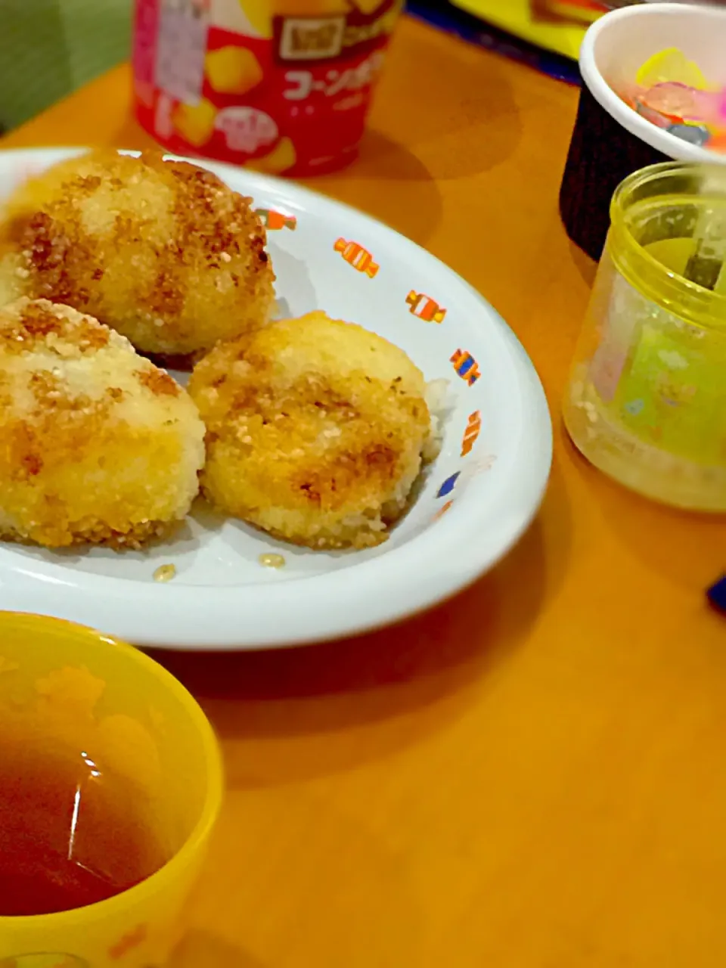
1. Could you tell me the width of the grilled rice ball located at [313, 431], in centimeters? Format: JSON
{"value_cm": 6}
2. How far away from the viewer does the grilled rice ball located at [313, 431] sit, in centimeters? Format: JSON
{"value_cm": 42}
